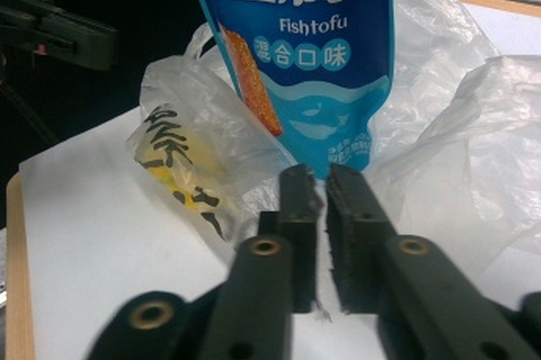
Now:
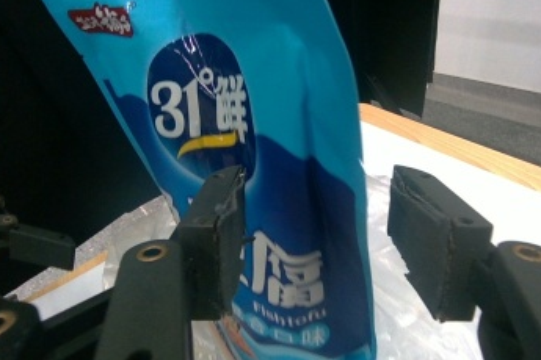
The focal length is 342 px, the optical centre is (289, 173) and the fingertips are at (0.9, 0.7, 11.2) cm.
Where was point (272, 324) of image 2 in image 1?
[297, 42]
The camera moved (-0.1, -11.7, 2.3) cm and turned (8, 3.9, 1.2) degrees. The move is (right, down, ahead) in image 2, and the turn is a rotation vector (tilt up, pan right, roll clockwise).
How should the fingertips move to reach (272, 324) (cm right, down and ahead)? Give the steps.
Same point in image 1: (297, 42)
Lens distortion: small
Corrected for the turn = (297, 42) rotated by (-8, -3.9, -1.2) degrees = (272, 94)
Parallax in y = 94 − 324 = -230 px
Pixels from centre = 94 − 173 = -79 px
Depth = (focal length × move down − pixels from centre × move ahead) / parallax = (342 × (-11.7) − (-79) × 2.3) / (-230) = (-4001.4 − (-181.7)) / (-230) = -3819.7 / (-230) = 16.6 cm
Right of the camera = (x − centre x) × depth / focal length = (272 − 289) × 16.6 / 342 = -0.8 cm
Down from the camera = (y − centre y) × depth / focal length = (324 − 173) × 16.6 / 342 = 7.3 cm
From the fingertips = (right, down, depth) − fingertips = (-0.8, 7.3, 16.6) − (0.9, 0.7, 11.2) = (-1.7, 6.6, 5.4) cm
Would closing now pinch that exact spot? no
